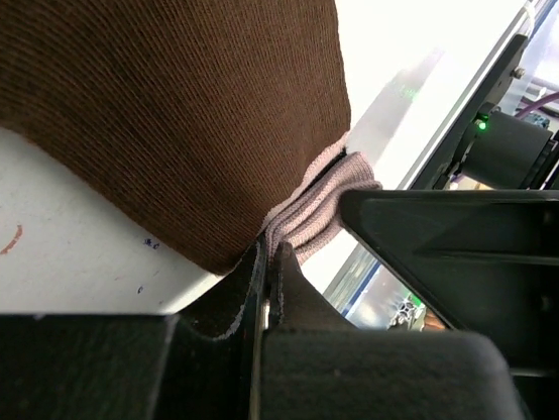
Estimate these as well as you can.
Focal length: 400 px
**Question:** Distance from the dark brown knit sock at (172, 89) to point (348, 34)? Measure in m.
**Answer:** Approximately 0.076 m.

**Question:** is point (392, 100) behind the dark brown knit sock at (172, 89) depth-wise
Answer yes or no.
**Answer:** Yes.

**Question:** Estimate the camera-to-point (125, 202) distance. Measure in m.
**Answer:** Somewhere near 0.090 m.

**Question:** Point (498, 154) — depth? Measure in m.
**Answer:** About 0.316 m.

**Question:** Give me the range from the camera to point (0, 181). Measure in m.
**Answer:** That's 0.070 m.

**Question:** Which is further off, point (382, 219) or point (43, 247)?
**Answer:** I think point (382, 219).

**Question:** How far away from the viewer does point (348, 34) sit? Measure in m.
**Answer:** 0.133 m.

